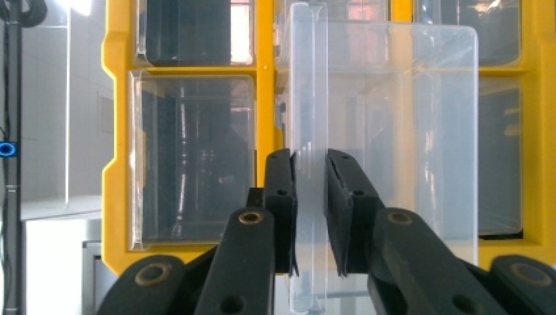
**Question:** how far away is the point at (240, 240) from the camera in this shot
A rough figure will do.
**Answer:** 6cm.

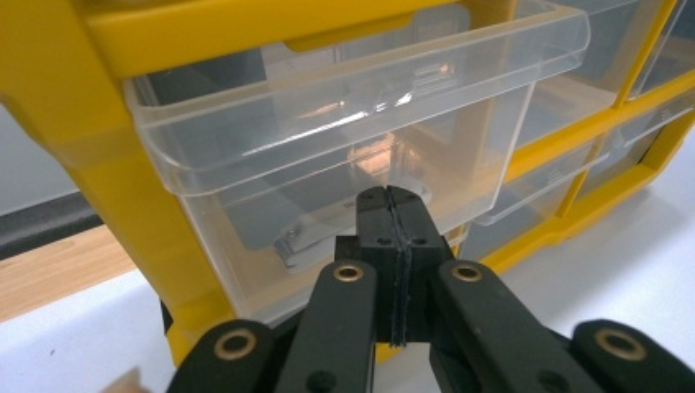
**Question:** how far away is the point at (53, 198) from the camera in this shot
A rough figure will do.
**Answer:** 119cm.

